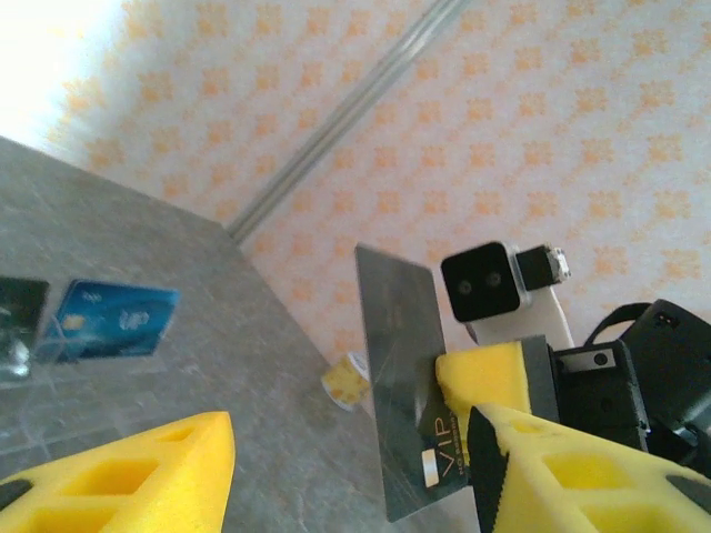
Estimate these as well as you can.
Should you shift left or right to be lined up with the blue card at (112, 322)?
left
How much does the wrist need to advance for the fingertips to be even with the blue card at (112, 322)?
Estimated 164 millimetres.
Camera distance of the dark card at (402, 389)?
The depth is 152 millimetres.
